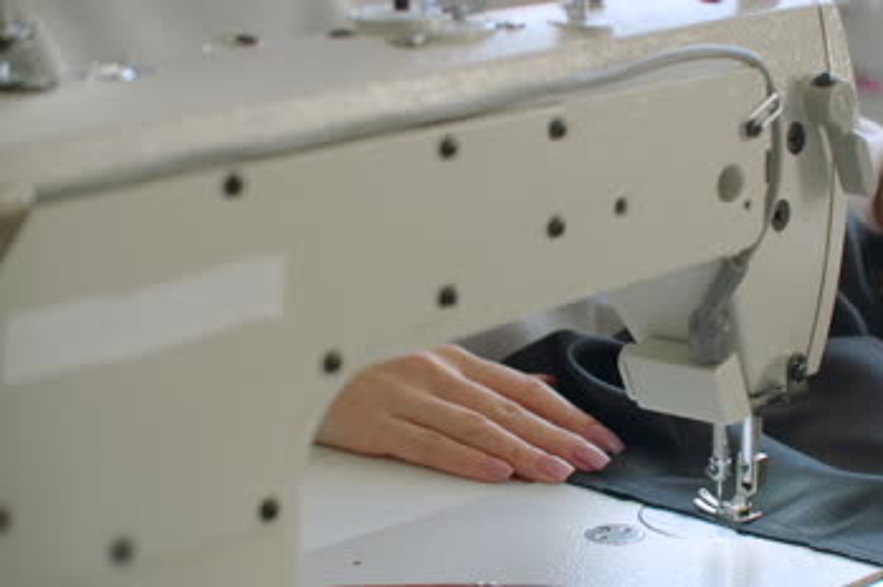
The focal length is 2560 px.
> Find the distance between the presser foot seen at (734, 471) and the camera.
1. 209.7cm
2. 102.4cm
2. 102.4cm
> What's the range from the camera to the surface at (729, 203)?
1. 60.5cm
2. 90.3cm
2. 90.3cm
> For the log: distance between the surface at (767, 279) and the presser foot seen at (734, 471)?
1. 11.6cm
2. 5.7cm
1. 11.6cm
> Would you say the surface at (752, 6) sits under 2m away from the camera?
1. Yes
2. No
1. Yes
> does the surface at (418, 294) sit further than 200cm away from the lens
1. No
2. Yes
1. No
